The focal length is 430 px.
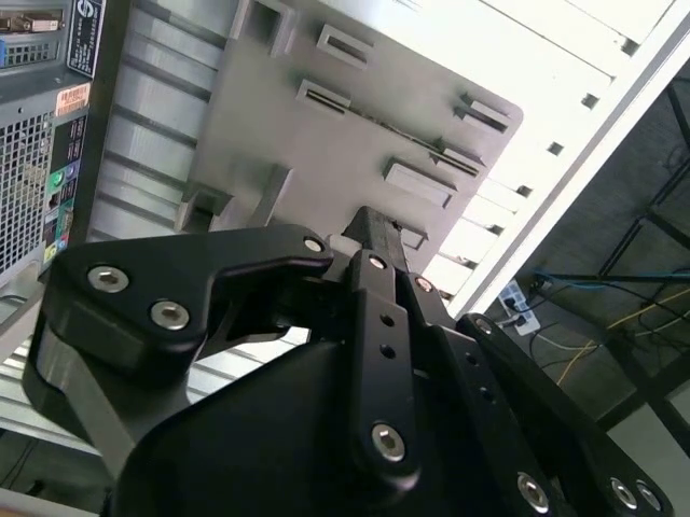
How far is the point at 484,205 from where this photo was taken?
359 millimetres

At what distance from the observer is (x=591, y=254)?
4.232 ft

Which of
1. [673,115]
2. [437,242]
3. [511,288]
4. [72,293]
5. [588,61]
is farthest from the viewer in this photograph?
[511,288]

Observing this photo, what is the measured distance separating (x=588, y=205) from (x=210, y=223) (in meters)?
1.204

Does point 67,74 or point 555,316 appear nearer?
point 67,74

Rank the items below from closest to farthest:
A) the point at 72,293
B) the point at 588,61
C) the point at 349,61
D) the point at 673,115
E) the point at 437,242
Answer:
the point at 72,293
the point at 349,61
the point at 588,61
the point at 437,242
the point at 673,115

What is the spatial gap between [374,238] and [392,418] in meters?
0.080

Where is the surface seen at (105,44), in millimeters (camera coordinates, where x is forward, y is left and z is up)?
(286, 161, 143)

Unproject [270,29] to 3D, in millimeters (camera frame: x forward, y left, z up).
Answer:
(288, 50, 154)

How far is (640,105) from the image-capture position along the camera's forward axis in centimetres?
31.2

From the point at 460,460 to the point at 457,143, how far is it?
286mm

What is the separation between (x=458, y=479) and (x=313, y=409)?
0.027m

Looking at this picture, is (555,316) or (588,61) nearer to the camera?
(588,61)

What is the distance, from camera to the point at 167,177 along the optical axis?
0.353 metres

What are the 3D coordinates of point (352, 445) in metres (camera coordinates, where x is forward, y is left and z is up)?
(0.062, -0.001, -0.027)

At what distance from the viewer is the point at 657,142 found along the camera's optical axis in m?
1.120

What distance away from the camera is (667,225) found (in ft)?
3.769

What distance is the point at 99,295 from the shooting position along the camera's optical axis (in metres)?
0.068

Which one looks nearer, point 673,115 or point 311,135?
point 311,135

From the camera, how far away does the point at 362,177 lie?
0.340 metres

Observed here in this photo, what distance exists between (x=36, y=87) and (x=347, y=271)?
0.250 m

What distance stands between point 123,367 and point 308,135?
279 millimetres

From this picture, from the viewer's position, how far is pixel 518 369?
10.5 centimetres
